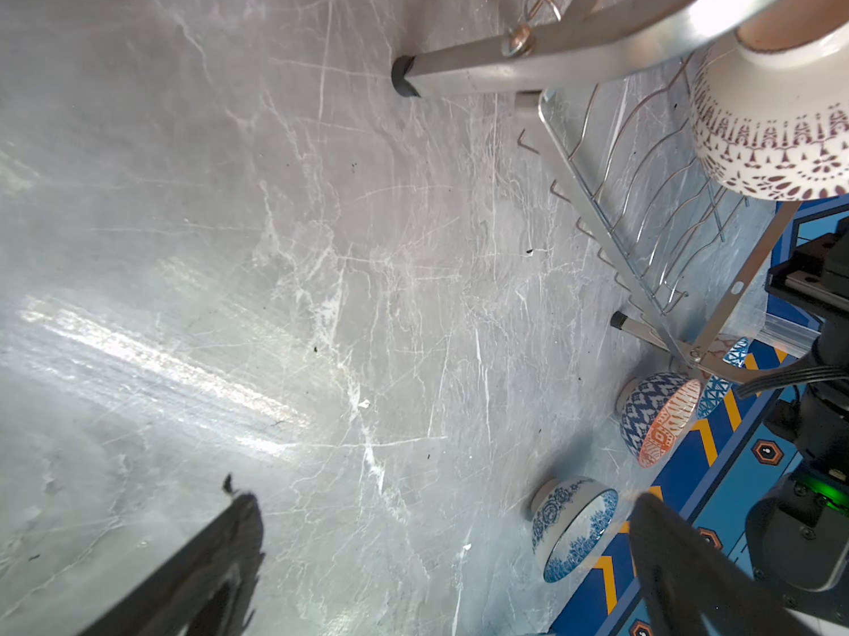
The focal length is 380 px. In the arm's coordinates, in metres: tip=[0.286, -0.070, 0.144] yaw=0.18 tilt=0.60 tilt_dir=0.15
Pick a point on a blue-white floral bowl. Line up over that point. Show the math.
Blue-white floral bowl: at (573, 505)
Where the gripper would land: (292, 299)
Error right in the picture ≈ 0.221 m
Error up in the picture ≈ -0.271 m
Picture right, in the arm's axes = (cos(yaw), sin(yaw)) = (cos(0.18), sin(0.18)) = (0.984, 0.179)
Picture up, in the arm's axes = (-sin(yaw), cos(yaw)) = (-0.179, 0.984)
Move = error right × picture right + error up × picture up = 0.221 × (0.984, 0.179) + (-0.271) × (-0.179, 0.984) = (0.266, -0.227) m
New position = tip + move = (0.286, -0.070) + (0.266, -0.227) = (0.552, -0.297) m
Distance to move = √(0.266² + (-0.227)²) = 0.350 m
Lined up before moving (within 0.02 m)? 0.350 ≥ 0.02, so no
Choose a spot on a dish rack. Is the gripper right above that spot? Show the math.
Dish rack: at (657, 214)
Where the gripper would land: (292, 299)
Error right in the picture ≈ 0.334 m
Error up in the picture ≈ -0.012 m, ignoring height (the point only appears above the landing spot because of the viewpoint)
Picture right, in the arm's axes = (cos(yaw), sin(yaw)) = (cos(0.18), sin(0.18)) = (0.984, 0.179)
Picture up, in the arm's axes = (-sin(yaw), cos(yaw)) = (-0.179, 0.984)
Move = error right × picture right + error up × picture up = 0.334 × (0.984, 0.179) + (-0.012) × (-0.179, 0.984) = (0.331, 0.048) m
New position = tip + move = (0.286, -0.070) + (0.331, 0.048) = (0.617, -0.022) m
Distance to move = √(0.331² + 0.048²) = 0.334 m
Lined up (within 0.02 m)? 0.334 ≥ 0.02, so no
